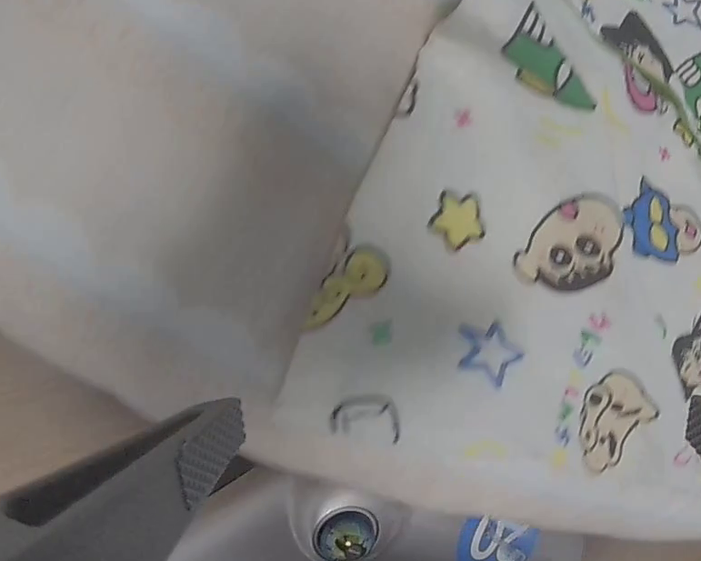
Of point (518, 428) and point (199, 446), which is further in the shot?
point (518, 428)

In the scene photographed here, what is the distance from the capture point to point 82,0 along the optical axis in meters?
0.124

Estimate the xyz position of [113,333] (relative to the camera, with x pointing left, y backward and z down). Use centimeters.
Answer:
(7.5, -14.8, 1.8)

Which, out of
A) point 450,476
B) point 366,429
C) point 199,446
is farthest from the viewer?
point 450,476

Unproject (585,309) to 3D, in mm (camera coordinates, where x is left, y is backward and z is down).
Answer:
(-96, -182, 15)

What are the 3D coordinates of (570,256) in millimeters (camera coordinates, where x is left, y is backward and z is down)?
(-88, -178, -7)

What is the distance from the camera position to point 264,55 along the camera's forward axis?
143mm

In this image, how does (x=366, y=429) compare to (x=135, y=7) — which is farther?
(x=366, y=429)

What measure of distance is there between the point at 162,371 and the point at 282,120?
9.0 centimetres

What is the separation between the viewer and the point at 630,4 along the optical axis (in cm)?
17.8

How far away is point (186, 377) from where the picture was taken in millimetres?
158

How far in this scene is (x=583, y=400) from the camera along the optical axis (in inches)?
7.43

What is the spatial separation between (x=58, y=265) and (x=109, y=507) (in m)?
0.096

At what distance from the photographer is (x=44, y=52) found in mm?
124

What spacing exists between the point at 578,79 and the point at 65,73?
19.1 cm

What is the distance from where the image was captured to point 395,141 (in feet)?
0.509

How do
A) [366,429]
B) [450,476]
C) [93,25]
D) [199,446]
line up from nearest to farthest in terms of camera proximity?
[199,446] < [93,25] < [366,429] < [450,476]

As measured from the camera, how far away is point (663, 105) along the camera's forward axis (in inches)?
7.31

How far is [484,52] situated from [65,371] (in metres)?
0.186

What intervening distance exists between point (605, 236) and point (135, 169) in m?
0.179

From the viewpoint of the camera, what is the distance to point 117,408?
160 mm

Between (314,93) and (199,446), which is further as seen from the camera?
(314,93)

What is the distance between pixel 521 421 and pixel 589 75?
0.150m
